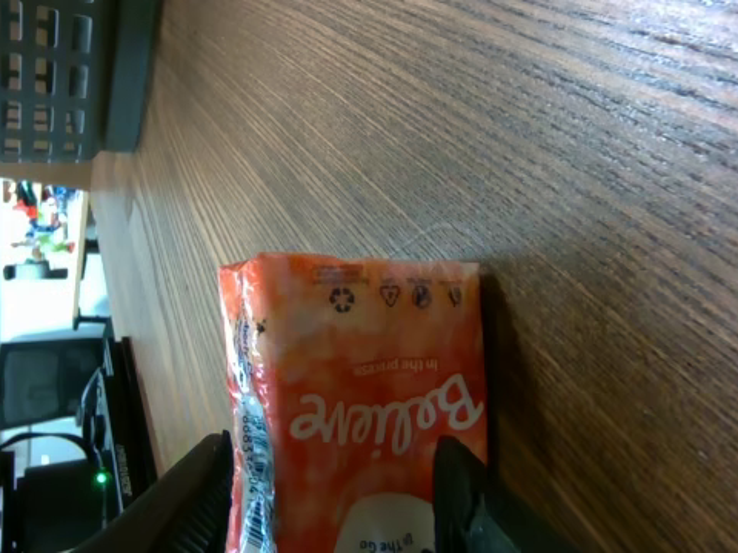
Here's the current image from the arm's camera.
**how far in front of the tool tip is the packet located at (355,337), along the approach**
Ignoring sideways offset, the packet located at (355,337) is ahead of the fingertips along the tool axis by 0.5 centimeters.

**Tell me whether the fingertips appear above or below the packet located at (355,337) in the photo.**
In the photo, the fingertips are below the packet located at (355,337).

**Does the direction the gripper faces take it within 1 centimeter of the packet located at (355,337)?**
No

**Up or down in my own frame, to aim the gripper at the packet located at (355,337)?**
In the gripper frame, the vertical direction toward the packet located at (355,337) is up.

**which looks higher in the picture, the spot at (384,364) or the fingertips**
In the picture, the spot at (384,364) appears higher than the fingertips.

